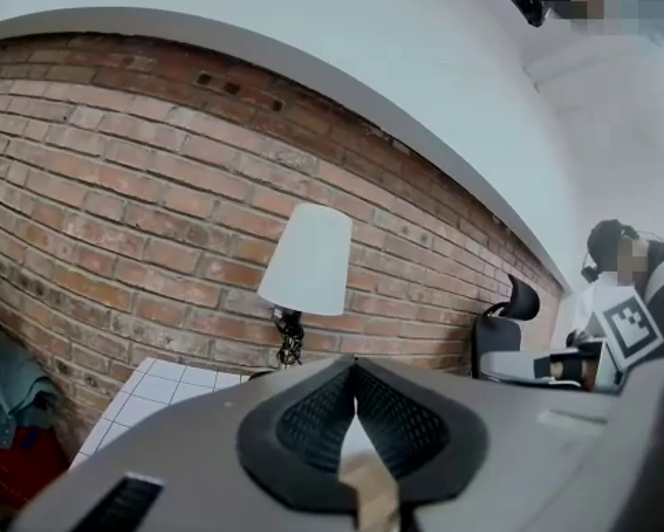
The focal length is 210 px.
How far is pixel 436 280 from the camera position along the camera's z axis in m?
0.65

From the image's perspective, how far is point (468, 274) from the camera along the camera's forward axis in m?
0.72

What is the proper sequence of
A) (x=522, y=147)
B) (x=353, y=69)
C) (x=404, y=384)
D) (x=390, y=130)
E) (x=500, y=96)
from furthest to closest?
1. (x=522, y=147)
2. (x=500, y=96)
3. (x=390, y=130)
4. (x=353, y=69)
5. (x=404, y=384)

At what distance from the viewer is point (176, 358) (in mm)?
382

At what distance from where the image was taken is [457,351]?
743 mm

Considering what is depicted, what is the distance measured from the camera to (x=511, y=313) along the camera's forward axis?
59.4cm

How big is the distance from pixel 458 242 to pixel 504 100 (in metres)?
0.71

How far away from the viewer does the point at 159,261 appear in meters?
0.36

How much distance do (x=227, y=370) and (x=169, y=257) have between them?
27.8 cm

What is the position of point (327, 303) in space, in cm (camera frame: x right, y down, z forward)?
(-0.8, 6.0, 32.5)

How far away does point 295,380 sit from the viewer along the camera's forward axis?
3.32 inches

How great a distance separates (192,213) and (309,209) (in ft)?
0.84

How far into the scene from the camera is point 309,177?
464mm

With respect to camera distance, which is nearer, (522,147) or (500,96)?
(500,96)

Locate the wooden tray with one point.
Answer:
(372,499)

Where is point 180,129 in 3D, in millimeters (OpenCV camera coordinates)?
(-335, -291, 345)

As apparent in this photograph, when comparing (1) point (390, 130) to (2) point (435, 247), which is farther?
(2) point (435, 247)

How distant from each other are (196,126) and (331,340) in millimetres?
599
